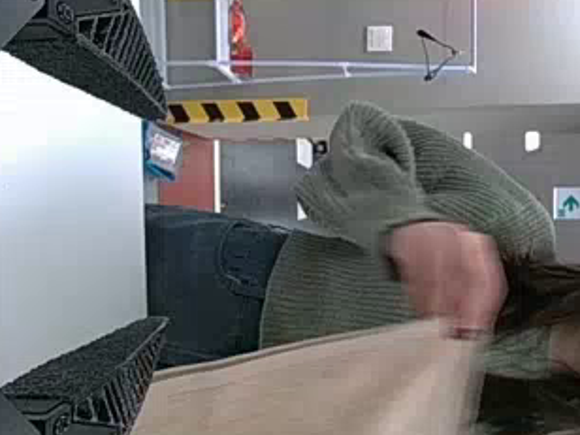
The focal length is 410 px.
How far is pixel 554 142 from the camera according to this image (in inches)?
127.93

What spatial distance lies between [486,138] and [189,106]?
4356 millimetres

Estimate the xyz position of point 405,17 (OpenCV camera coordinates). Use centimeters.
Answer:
(56.6, -97.4, 193.7)

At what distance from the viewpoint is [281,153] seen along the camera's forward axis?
5575mm

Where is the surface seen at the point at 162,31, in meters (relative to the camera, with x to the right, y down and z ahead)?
(-0.640, -0.948, 2.126)

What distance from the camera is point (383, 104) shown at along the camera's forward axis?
1973mm

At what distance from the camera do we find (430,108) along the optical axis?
1.95m

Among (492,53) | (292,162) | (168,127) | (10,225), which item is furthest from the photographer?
(292,162)

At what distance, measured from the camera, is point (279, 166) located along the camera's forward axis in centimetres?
539.5

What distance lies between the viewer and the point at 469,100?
189.1 cm

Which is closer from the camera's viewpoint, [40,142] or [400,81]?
[40,142]

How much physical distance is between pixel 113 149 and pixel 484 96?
6.122 feet

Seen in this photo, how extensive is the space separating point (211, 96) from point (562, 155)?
9.195 ft

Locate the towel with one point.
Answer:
[304, 394]

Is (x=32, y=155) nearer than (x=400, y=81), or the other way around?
(x=32, y=155)

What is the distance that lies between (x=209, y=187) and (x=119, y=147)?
8.332 ft

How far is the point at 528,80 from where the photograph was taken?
6.015ft

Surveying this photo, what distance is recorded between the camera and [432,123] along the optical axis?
2.27 meters
